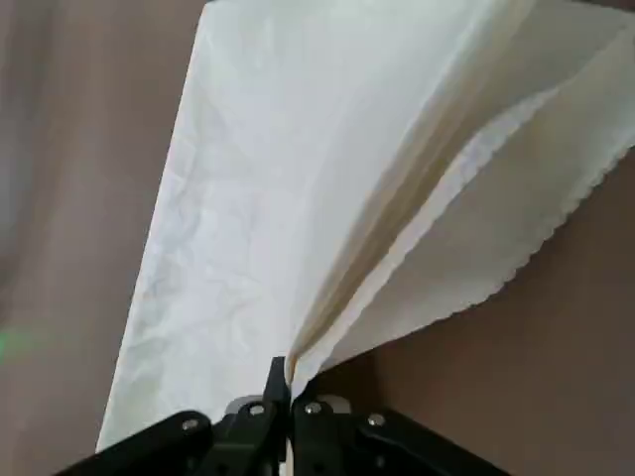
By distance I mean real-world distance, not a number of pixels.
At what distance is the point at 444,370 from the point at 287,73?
230mm

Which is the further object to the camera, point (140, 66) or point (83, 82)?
point (83, 82)

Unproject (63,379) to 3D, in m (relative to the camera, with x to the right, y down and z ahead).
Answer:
(-0.331, 0.181, 0.493)

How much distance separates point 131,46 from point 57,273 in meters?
0.319

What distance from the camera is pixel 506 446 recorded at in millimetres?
185

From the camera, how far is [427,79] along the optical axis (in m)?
0.197

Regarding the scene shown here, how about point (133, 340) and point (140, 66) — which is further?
point (140, 66)

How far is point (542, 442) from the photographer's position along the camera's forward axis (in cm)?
17.6

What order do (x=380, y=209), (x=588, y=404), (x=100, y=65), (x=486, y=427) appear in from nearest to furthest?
(x=380, y=209), (x=588, y=404), (x=486, y=427), (x=100, y=65)

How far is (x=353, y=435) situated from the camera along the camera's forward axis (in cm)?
10.4

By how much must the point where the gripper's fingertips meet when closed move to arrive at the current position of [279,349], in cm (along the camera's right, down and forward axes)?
(-2.0, 2.4, 11.9)

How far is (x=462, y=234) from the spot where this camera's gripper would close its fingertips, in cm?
9.6

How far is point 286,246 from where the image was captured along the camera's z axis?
0.918 ft

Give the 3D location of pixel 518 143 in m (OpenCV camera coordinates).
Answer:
(0.087, -0.042, 0.166)

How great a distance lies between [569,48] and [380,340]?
15.3cm

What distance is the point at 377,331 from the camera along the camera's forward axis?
0.190 metres

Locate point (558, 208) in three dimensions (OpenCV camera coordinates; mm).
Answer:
(112, -14, 178)

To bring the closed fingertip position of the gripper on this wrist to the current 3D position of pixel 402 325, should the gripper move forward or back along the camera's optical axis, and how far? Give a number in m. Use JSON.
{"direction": "forward", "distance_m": 0.042}

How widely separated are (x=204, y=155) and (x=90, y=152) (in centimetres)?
24.7

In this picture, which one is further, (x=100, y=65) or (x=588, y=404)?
(x=100, y=65)

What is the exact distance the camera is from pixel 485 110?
15.5cm

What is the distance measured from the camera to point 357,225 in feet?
0.471

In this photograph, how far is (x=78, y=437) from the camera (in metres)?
0.461

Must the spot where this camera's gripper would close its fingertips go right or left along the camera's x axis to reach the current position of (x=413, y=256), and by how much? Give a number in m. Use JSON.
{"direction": "right", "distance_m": 0.051}

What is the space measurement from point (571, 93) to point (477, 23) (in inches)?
2.09

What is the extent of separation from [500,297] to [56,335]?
558mm

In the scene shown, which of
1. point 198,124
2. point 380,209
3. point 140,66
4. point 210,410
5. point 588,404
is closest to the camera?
point 380,209
